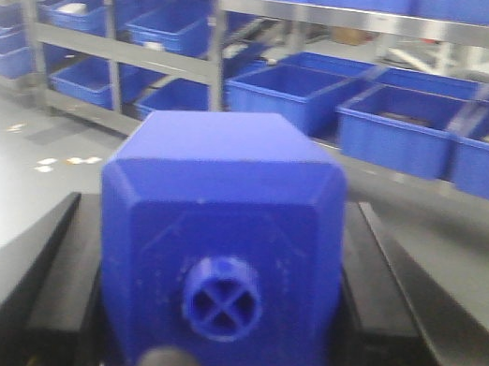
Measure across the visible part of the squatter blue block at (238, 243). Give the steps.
Actual size ≈ 4.3 cm
Endpoints: (101, 240), (341, 246)
Apparent size = √((341 − 101)² + (246 − 240)²) = 240 px
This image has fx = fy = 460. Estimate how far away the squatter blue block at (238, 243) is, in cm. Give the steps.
Distance from the camera = focal length × actual size / apparent size = 460 × 4.3 / 240 = 8.2 cm
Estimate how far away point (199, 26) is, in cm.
206.2
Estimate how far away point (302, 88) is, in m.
2.114
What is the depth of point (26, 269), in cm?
8.0
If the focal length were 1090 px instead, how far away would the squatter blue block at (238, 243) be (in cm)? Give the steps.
Distance from the camera = focal length × actual size / apparent size = 1090 × 4.3 / 240 = 19.5 cm
